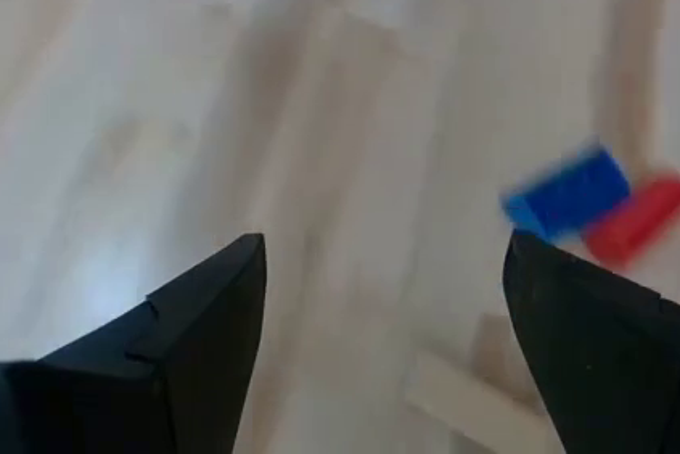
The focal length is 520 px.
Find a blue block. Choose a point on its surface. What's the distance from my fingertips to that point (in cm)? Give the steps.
Where the fingertips would meet: at (382, 260), depth ≈ 11.0 cm
Blue block: at (566, 202), depth ≈ 28.1 cm
Forward = object depth - fingertip depth = 28.1 - 11.0 = 17.1 cm
Right of the fingertips ≈ 11.6 cm
Down from the fingertips ≈ -0.2 cm
Total distance = sqrt(forward^2 + right^2 + down^2) = sqrt(17.1^2 + 11.6^2 + (-0.2)^2) = 20.7 cm
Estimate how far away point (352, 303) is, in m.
0.266
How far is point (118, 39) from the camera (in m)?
0.282
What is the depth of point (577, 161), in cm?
29.0
